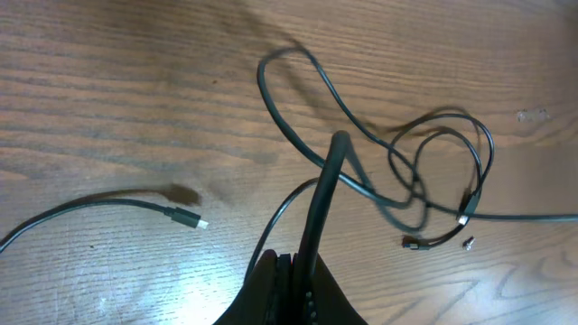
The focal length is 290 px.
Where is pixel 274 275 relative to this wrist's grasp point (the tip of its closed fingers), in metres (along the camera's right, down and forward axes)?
(-0.003, -0.004, -0.019)

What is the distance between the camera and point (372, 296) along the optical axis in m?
0.328

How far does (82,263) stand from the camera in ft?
0.702

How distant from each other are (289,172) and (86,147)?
0.162m

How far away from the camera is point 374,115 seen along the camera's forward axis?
312mm

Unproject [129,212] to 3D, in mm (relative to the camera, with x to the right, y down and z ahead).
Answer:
(-124, 38, 224)

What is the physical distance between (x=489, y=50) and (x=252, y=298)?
45.2cm

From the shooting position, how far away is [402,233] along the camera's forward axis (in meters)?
0.339

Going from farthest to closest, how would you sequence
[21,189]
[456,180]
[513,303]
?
[513,303], [456,180], [21,189]

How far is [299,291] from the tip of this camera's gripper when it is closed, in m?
0.019

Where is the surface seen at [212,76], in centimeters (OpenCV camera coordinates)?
(-6.5, -7.2, 24.3)

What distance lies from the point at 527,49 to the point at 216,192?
0.472 meters

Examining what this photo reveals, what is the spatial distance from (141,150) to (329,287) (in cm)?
20.3

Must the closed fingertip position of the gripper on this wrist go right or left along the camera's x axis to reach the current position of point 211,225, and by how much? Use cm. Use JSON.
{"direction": "left", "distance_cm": 6.7}

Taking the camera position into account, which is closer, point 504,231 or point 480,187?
point 480,187

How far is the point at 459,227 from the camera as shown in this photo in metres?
0.378

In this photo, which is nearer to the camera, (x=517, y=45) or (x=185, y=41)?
(x=185, y=41)

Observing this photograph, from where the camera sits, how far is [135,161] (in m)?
0.224

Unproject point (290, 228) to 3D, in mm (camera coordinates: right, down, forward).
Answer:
(-1, 63, 281)

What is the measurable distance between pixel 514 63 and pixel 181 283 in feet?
1.619

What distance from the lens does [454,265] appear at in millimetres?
380

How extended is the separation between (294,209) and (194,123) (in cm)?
12.0

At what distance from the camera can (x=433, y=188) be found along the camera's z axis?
355mm

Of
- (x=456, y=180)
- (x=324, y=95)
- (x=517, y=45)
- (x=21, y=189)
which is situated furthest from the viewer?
(x=517, y=45)

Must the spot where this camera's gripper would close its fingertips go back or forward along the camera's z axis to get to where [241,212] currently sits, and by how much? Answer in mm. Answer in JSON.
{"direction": "forward", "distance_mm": 165}

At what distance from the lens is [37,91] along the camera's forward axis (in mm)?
197

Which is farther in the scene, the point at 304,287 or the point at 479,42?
the point at 479,42
